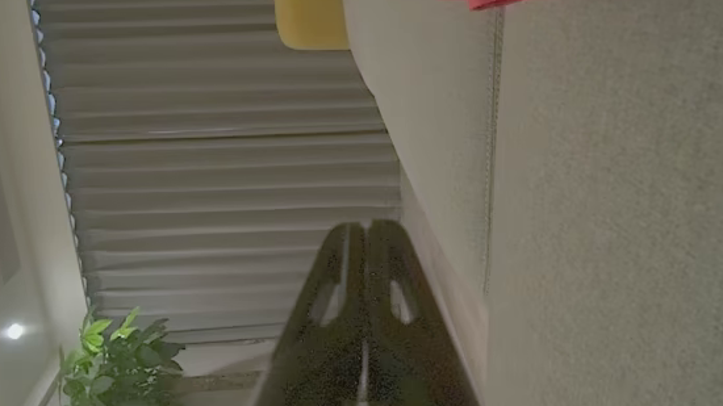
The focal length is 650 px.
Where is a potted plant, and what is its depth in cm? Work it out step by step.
Location: (116, 381)
Endpoints: (61, 394), (180, 389)
Apparent size = sqrt((180 - 61)^2 + (394 - 389)^2) = 119 px
Physical size: about 61.8 cm
Depth = focal length * physical size / apparent size = 650 * 61.8 / 119 = 337.6 cm
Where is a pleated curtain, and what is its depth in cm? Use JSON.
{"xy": [213, 100], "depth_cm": 380.2}
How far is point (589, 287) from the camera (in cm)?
25.6
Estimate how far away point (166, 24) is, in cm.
363.0
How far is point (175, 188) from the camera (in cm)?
398.5
